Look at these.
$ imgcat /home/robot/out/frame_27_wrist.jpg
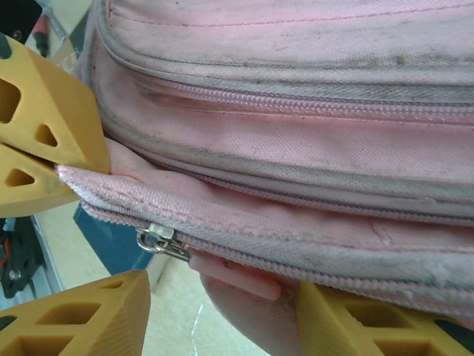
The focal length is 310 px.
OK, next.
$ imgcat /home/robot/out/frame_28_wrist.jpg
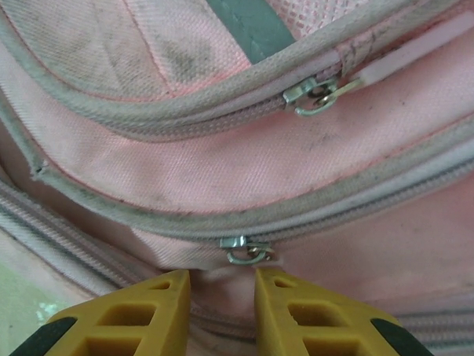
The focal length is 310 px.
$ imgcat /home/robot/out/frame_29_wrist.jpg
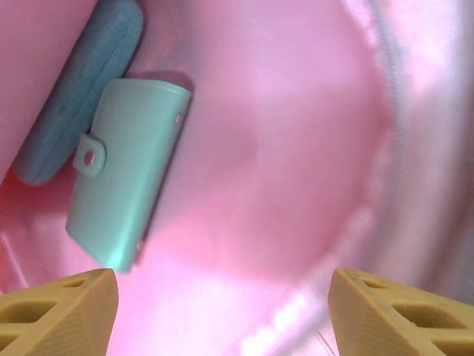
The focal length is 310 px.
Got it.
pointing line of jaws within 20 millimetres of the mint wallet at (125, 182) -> No.
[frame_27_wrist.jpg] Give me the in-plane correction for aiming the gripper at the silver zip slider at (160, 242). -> Left by 17 millimetres; up by 18 millimetres.
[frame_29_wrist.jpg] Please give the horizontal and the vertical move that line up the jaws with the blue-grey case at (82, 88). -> Left by 81 millimetres; up by 36 millimetres.
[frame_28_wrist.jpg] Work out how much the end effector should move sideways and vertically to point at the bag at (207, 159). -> Left by 5 millimetres; up by 35 millimetres.
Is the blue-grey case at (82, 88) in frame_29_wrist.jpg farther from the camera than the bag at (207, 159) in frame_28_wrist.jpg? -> Yes.
